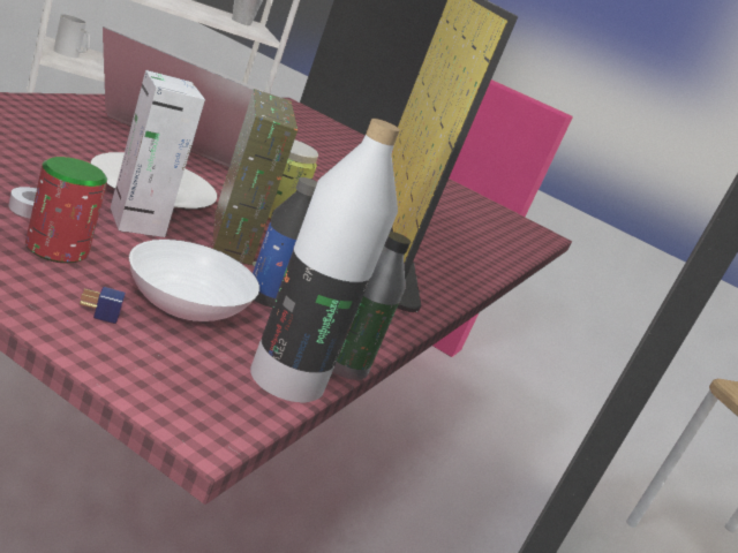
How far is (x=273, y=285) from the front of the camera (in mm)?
1021

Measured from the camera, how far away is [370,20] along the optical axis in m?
2.425

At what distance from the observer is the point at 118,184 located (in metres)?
1.105

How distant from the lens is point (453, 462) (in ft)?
6.652

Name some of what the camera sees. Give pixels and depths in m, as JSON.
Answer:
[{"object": "bottle", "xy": [329, 270], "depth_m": 0.794}, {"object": "box", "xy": [156, 154], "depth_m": 1.041}, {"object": "bowl", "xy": [191, 280], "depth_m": 1.001}]

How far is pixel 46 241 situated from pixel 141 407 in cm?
28.5

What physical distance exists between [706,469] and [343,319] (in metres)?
2.111

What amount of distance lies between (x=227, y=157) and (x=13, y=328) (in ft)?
2.402

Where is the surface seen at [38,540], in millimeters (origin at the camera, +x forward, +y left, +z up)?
(1345, 567, -454)

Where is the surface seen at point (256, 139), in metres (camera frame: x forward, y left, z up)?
(1.048, 0.150, 0.183)

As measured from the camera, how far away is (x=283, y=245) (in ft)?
3.280

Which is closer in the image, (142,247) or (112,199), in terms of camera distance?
(142,247)

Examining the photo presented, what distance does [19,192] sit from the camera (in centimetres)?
102.2

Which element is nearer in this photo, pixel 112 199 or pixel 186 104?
pixel 186 104

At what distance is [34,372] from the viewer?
0.780m

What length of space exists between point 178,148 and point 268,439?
17.94 inches

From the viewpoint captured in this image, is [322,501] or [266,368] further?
[322,501]

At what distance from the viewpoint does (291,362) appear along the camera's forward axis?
836 mm
